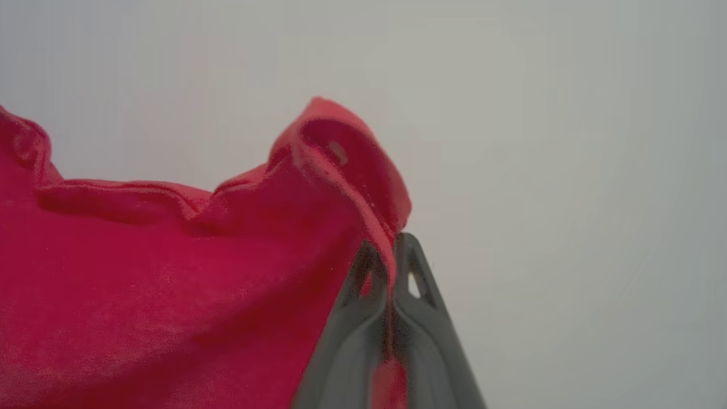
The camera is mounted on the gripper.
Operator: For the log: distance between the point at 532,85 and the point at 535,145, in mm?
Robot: around 53 millimetres
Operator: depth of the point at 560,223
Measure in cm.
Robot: around 36 centimetres
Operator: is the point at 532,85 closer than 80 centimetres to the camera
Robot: yes
